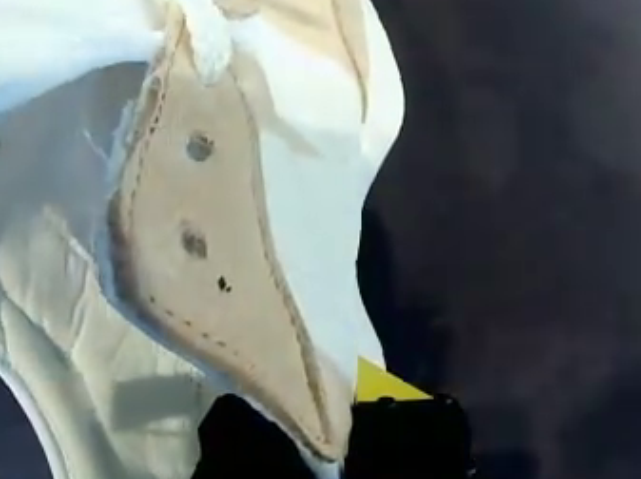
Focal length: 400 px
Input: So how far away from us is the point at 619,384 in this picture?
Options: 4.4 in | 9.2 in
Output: 9.2 in
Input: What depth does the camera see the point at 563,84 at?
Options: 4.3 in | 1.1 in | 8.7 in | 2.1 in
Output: 8.7 in
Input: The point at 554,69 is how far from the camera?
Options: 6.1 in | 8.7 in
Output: 8.7 in
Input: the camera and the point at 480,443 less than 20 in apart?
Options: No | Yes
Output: Yes
